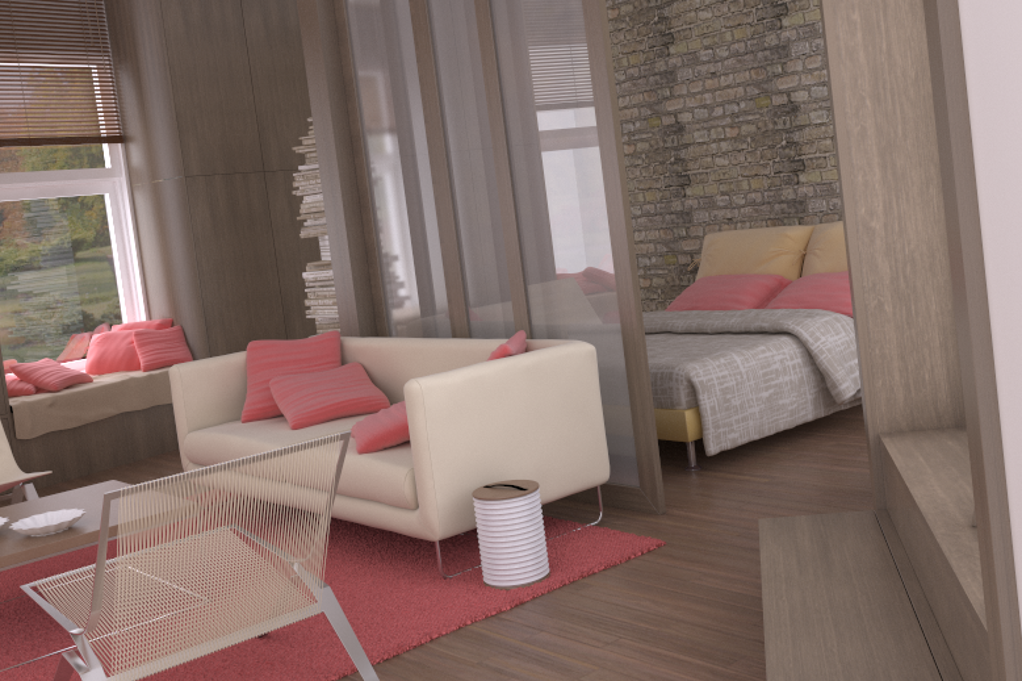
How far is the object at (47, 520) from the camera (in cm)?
409.7
